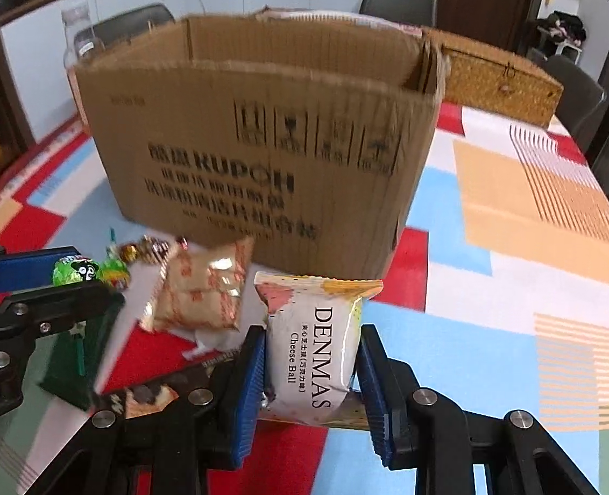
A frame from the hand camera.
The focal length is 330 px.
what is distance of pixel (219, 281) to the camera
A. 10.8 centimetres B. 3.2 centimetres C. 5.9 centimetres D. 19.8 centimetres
D
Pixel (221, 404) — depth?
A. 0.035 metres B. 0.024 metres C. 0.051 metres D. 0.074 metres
D
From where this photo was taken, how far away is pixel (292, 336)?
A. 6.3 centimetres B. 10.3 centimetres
B
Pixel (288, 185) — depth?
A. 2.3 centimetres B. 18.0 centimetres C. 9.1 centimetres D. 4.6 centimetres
B
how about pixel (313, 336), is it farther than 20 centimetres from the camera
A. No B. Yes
A
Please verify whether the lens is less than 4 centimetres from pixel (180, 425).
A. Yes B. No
B
